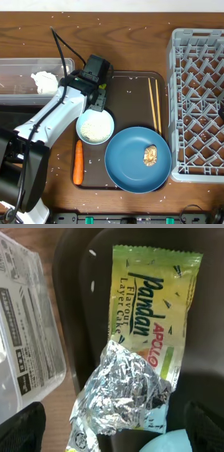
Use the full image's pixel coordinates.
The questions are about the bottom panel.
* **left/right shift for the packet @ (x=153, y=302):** 0.027 m to the right.
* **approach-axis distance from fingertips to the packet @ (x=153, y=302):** 0.061 m.
